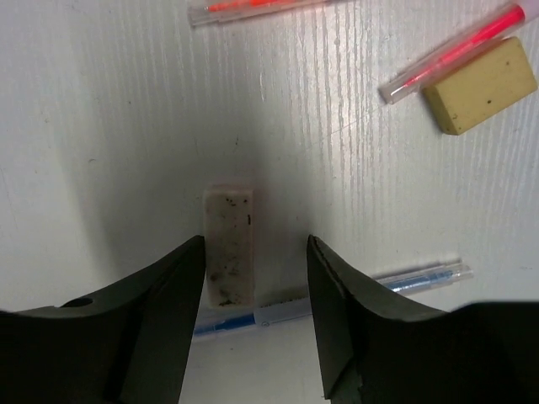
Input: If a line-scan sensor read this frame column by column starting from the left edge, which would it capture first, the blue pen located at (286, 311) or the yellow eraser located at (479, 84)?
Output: The blue pen
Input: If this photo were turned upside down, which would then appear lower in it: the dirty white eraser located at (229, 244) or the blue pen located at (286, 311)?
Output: The dirty white eraser
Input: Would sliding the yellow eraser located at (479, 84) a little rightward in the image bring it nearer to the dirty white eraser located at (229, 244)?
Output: No
